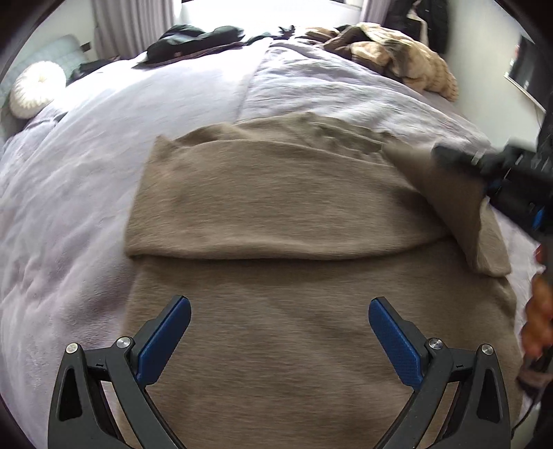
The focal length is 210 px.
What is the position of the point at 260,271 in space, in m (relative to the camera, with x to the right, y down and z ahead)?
(-0.012, 0.026, 0.150)

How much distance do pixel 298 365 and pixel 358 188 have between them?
17.1 cm

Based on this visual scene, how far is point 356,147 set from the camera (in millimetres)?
241

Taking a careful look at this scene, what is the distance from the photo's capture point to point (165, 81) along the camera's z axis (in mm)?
312

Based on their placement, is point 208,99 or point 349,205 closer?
point 349,205

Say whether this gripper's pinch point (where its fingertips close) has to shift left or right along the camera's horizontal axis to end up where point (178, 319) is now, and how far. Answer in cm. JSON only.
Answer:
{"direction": "left", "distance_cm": 4.9}

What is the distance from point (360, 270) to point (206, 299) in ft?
0.383

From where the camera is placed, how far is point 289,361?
0.118m

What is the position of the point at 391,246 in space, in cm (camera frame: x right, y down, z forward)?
(9.7, 1.0, 16.5)

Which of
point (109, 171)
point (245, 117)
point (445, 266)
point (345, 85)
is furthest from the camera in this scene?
point (345, 85)

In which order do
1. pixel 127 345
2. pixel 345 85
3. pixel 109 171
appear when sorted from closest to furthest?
1. pixel 127 345
2. pixel 109 171
3. pixel 345 85

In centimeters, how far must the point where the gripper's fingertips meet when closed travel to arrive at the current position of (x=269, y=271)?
2.3

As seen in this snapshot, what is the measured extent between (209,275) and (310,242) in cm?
8.0

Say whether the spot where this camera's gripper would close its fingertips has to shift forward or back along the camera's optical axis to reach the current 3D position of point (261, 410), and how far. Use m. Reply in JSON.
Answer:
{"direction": "back", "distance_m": 0.031}

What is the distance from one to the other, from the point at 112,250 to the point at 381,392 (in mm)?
243

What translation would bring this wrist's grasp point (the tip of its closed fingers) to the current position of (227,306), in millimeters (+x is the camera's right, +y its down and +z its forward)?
(-33, 12, 3)

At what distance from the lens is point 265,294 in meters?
0.141

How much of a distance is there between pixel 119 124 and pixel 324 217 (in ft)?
1.119

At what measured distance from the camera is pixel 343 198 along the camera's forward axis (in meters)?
0.194

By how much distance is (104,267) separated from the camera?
5.49 inches

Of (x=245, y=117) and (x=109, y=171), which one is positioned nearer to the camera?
(x=109, y=171)

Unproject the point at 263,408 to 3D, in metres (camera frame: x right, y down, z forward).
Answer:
(-0.009, 0.108, 0.100)

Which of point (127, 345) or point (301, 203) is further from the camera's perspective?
point (301, 203)

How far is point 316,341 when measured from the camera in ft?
0.418

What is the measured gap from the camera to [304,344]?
12.5cm

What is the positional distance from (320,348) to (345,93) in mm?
389

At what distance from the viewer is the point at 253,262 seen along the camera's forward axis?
153 millimetres
